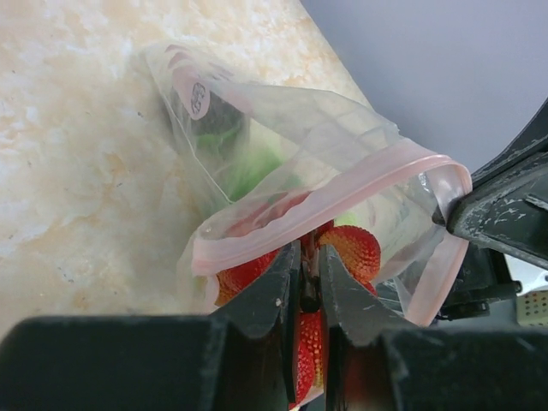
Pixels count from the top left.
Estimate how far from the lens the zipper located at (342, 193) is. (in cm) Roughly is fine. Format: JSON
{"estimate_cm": 13}
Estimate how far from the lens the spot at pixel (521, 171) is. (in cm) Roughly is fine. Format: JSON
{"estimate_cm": 13}
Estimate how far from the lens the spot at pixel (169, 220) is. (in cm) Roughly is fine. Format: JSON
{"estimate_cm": 33}
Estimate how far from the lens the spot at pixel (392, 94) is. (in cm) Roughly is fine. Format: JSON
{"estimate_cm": 65}
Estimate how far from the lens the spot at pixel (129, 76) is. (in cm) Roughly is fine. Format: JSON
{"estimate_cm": 36}
